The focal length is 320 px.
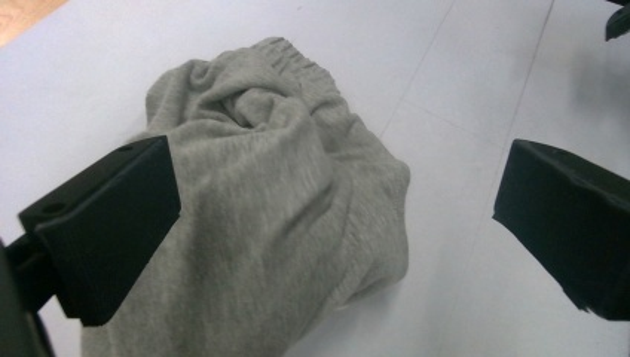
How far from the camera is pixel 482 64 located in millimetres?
299

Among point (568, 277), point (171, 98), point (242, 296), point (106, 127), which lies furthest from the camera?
point (106, 127)

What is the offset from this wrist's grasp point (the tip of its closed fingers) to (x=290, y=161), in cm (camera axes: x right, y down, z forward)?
(-1.4, -0.2, 1.8)

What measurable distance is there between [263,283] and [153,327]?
0.134 ft

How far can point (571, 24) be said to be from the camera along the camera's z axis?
1.087 ft

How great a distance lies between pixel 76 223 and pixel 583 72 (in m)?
0.404

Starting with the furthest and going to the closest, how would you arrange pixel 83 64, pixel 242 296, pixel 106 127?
1. pixel 83 64
2. pixel 106 127
3. pixel 242 296

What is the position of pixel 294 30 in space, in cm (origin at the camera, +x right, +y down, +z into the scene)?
(-1.9, -13.7, 29.8)

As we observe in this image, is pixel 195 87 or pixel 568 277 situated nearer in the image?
pixel 568 277

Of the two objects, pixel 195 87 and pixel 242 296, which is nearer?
pixel 242 296

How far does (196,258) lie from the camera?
115 mm

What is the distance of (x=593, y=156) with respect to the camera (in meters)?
0.266

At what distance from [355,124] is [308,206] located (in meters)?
0.081

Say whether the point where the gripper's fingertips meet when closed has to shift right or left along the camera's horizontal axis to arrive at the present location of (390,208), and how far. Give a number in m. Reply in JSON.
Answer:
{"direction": "right", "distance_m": 0.033}

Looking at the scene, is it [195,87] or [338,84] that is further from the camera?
[338,84]

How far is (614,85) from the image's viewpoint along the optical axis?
301mm

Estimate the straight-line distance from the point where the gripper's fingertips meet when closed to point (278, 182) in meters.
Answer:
0.023

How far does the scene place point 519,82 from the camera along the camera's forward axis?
29.4 cm

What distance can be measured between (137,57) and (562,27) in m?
0.411

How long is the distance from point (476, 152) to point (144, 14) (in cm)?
31.4

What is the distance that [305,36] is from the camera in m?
0.296

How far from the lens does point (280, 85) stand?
167 mm

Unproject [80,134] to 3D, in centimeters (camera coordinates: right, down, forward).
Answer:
(-17.3, -3.3, 23.7)

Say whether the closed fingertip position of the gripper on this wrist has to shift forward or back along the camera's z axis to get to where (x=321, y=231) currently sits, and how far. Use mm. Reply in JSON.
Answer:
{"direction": "forward", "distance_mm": 26}

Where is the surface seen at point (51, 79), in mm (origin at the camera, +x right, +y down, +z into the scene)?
(-210, -79, 254)

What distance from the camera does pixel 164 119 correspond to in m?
0.176

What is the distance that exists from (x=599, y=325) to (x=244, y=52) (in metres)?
0.285
